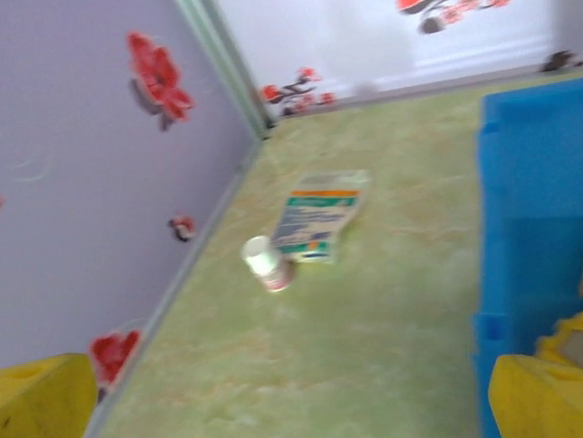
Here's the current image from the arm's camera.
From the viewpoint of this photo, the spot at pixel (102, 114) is 43.4 centimetres away.
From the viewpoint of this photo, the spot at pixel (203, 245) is 49.3 centimetres away.
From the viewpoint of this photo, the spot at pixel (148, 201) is 48.4 centimetres away.
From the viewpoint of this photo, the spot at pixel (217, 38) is 55.6 centimetres away.
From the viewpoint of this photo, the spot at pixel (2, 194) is 35.0 centimetres away.
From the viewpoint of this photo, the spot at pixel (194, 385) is 33.9 centimetres away.
